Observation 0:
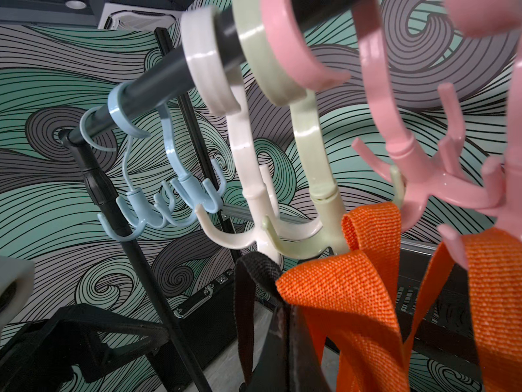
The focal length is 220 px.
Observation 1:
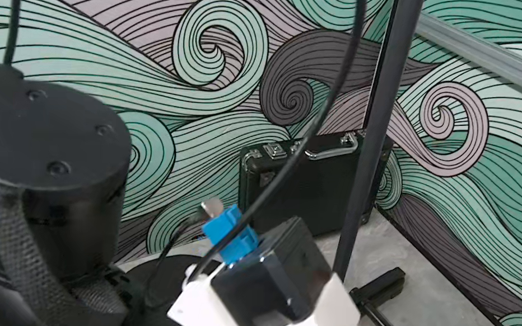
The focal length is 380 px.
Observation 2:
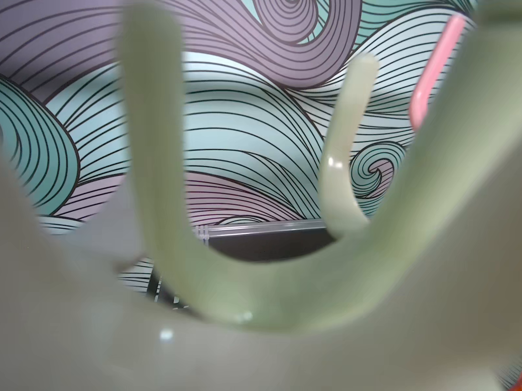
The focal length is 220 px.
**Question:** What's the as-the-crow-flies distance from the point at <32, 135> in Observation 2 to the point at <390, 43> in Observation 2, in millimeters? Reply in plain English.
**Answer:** Roughly 507 mm.

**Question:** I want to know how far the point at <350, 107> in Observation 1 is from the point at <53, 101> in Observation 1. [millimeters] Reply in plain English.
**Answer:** 762 mm or so.

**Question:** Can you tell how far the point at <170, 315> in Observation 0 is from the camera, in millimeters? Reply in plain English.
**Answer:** That's 451 mm.

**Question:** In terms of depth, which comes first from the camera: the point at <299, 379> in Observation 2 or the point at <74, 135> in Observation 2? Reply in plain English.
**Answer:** The point at <299, 379> in Observation 2.

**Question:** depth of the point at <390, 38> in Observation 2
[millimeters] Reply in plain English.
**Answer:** Roughly 333 mm.

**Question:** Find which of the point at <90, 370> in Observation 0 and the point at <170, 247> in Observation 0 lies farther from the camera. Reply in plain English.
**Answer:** I'd go with the point at <170, 247> in Observation 0.

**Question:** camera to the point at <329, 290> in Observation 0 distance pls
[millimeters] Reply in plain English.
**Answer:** It's about 88 mm away.

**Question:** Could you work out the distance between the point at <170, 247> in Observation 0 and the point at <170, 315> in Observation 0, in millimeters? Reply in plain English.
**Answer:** Best guess: 361 mm.

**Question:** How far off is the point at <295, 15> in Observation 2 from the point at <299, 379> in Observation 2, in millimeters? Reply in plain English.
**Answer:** Close to 364 mm.

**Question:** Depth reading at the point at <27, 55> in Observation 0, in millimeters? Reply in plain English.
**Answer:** Somewhere near 537 mm.

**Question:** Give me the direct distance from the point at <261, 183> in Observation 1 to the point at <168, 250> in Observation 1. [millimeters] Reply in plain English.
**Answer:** They're about 270 mm apart.

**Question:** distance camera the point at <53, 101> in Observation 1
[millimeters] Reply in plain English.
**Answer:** Its depth is about 167 mm.

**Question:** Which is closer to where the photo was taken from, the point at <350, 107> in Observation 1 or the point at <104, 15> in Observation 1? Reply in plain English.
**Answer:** Going with the point at <104, 15> in Observation 1.

